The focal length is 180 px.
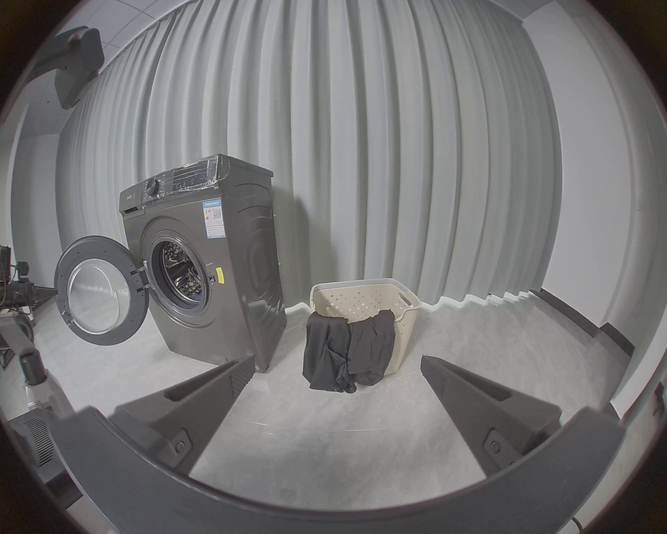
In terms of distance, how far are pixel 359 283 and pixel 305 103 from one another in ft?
3.128

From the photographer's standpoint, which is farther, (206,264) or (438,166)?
(438,166)

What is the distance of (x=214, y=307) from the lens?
565mm

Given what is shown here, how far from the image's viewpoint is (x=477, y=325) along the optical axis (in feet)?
3.015

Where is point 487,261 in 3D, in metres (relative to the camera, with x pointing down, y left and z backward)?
(-0.036, -1.093, -1.047)

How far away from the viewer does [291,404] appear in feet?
1.860

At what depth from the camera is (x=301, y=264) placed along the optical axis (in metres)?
1.089

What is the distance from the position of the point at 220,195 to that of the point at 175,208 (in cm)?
18.8

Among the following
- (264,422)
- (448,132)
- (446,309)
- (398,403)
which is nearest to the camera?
(264,422)

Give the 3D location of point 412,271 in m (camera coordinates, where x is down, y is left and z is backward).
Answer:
(0.031, -0.480, -1.047)

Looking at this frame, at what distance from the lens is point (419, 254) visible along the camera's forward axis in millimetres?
1025

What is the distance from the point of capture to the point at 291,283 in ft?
3.638

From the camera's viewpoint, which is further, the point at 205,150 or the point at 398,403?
the point at 205,150

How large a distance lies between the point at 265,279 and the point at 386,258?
66.8cm

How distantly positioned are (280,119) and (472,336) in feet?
5.287

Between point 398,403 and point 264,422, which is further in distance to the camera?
point 398,403

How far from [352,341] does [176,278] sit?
0.908 meters

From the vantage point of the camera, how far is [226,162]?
41.6 centimetres

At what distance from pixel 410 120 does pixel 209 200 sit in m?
1.043

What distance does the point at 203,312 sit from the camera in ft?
1.904

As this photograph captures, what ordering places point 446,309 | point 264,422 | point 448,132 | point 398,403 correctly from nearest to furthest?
point 264,422
point 398,403
point 448,132
point 446,309

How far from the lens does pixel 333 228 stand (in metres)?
1.049

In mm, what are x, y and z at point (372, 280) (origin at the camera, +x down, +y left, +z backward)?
(60, -170, -779)
